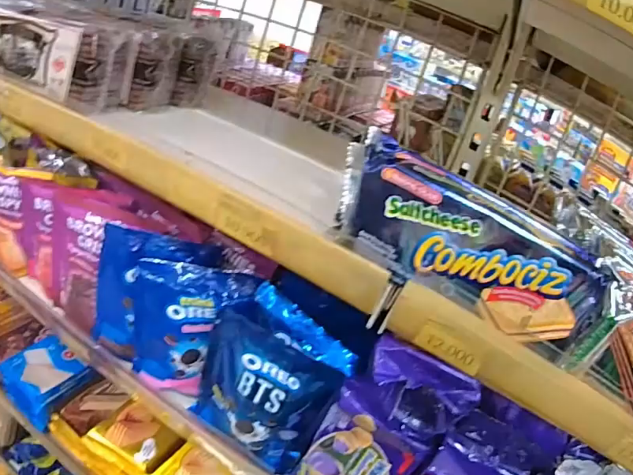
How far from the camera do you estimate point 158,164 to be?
1.201ft

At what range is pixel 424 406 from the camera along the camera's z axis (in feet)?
1.18

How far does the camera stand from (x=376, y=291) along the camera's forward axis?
1.095 ft

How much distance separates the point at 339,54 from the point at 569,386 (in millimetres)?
532

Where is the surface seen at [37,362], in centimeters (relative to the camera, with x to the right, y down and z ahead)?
(-38.7, 17.7, 58.4)

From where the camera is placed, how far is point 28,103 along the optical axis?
0.42 meters

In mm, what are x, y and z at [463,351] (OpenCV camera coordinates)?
(104, 76, 318)

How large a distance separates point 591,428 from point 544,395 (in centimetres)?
5.0

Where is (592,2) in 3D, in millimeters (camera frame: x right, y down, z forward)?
(170, -135, 227)

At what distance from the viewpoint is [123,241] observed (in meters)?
0.47

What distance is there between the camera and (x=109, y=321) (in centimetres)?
47.9

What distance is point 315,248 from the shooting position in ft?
1.11

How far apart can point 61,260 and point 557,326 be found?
1.601 ft

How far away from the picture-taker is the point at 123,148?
14.74 inches

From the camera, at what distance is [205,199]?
363mm

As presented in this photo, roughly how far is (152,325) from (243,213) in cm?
18.2
